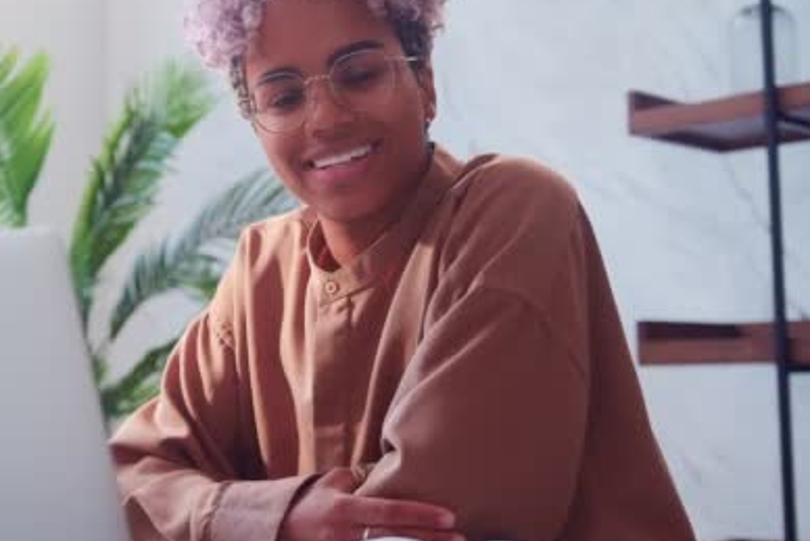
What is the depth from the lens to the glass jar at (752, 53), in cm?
201.6
